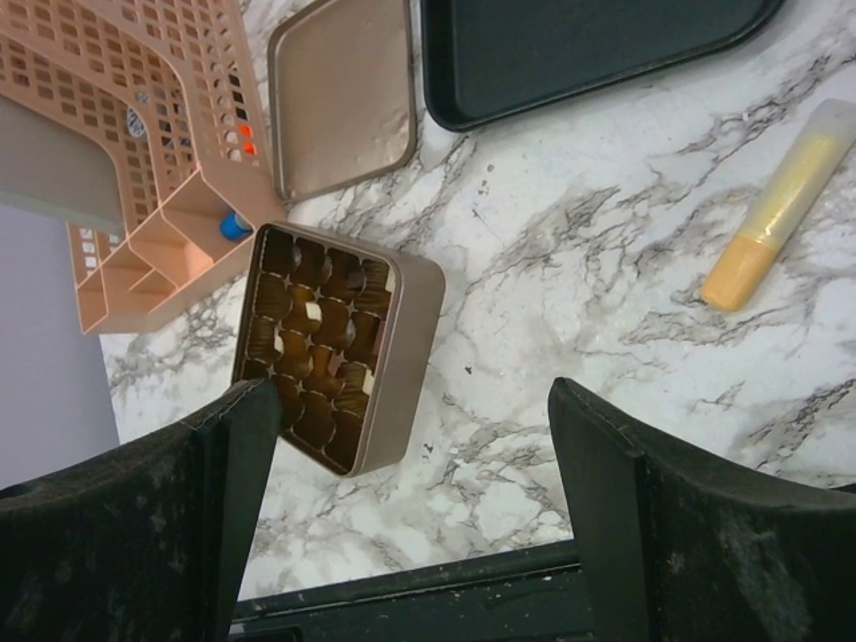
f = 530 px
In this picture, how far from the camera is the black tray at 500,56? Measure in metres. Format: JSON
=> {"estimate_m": 0.392}
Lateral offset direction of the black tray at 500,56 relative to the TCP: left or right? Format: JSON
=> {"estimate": "right"}
